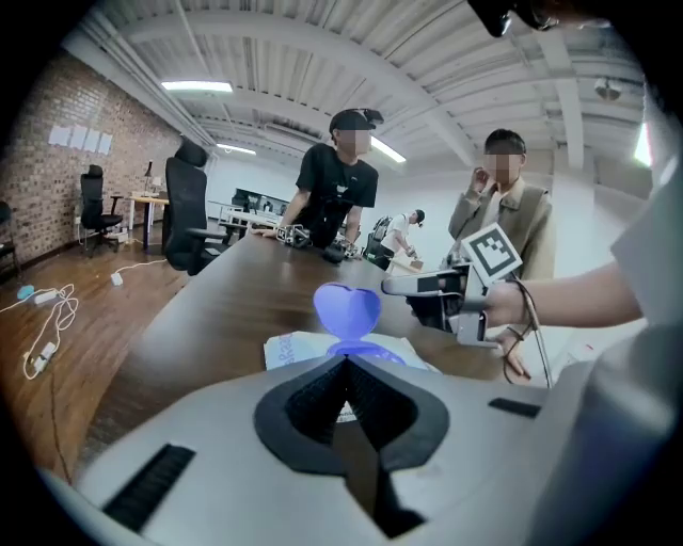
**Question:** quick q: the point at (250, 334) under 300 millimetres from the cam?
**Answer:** Yes.

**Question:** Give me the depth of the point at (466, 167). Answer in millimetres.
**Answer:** 2003 millimetres.

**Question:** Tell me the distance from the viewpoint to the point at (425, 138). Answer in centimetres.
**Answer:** 210.6 centimetres.

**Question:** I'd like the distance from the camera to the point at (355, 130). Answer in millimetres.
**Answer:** 600 millimetres.

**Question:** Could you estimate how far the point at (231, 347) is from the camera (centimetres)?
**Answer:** 16.1 centimetres.

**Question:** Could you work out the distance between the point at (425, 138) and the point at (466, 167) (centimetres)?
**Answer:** 87.5 centimetres.

